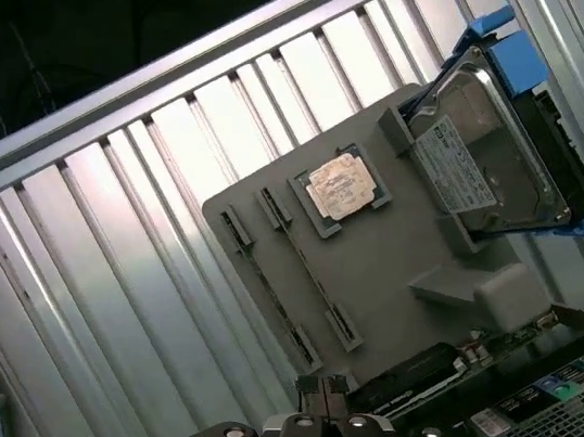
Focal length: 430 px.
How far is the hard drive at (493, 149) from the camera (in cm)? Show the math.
Real size ≈ 10.2 cm
Opposite edges: (448, 68), (536, 228)
Size in pixels = √((536 − 448)² + (228 − 68)²) = 183 px
Depth = focal length × real size ÷ size in pixels = 430 × 10.2 ÷ 183 = 24.0 cm
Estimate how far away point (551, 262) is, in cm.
36.2
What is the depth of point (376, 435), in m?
0.10
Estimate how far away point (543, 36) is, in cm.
35.8
